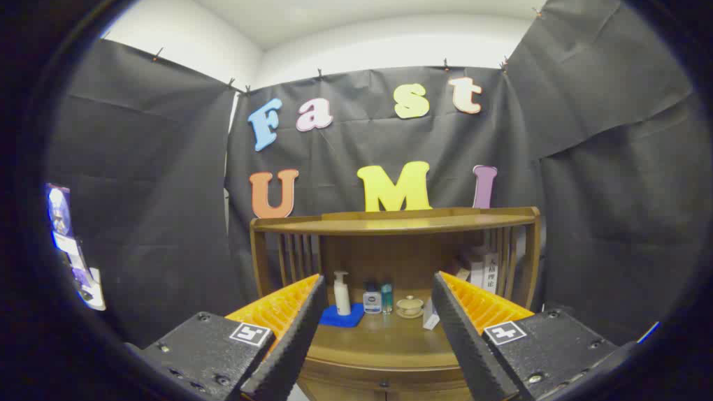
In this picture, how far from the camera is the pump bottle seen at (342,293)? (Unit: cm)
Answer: About 65.0 cm.
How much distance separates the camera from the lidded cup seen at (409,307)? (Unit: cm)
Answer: The depth is 59.4 cm.
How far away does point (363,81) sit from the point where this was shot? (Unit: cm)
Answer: That's 112.5 cm.
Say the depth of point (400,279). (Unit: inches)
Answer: 26.8 in.
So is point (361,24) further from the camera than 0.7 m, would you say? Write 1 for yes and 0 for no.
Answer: 1
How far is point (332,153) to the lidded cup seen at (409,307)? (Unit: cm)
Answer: The distance is about 86.9 cm.
